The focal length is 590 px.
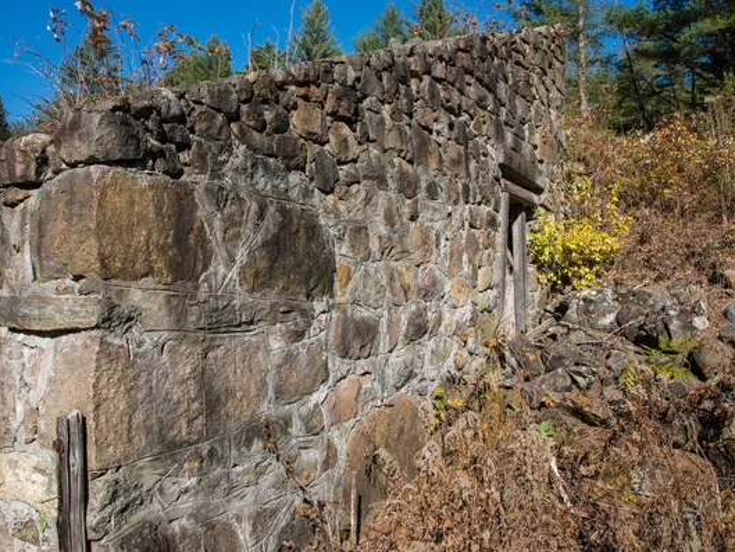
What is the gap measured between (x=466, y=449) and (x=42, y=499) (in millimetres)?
1826

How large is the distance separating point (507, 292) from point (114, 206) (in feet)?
13.7

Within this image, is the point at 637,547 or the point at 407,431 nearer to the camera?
the point at 637,547

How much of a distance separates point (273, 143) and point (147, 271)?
810 millimetres

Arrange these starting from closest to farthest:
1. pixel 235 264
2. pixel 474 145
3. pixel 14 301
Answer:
pixel 14 301 → pixel 235 264 → pixel 474 145

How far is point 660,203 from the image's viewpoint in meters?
6.73

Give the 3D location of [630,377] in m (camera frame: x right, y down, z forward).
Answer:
(1.80, 0.69, 4.10)

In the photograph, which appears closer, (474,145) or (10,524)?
(10,524)

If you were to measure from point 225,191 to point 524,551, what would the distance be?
1.80 meters

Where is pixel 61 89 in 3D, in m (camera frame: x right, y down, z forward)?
(-1.28, -0.78, 2.46)

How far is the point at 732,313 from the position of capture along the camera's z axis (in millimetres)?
4858

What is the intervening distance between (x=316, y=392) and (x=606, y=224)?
15.3 feet

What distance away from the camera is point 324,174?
2727 millimetres

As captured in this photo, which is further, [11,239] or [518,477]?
[518,477]

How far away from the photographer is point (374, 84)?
3148 mm

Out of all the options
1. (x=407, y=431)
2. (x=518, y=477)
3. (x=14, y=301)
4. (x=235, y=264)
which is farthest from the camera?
(x=407, y=431)

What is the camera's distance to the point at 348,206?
2.90m

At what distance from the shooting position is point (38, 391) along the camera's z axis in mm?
1835

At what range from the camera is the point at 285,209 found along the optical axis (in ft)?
8.07

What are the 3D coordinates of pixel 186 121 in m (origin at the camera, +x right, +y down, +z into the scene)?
(-0.63, -0.54, 2.06)

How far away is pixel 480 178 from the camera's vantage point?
443cm

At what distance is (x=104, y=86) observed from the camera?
2607mm

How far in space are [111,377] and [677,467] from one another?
227 centimetres
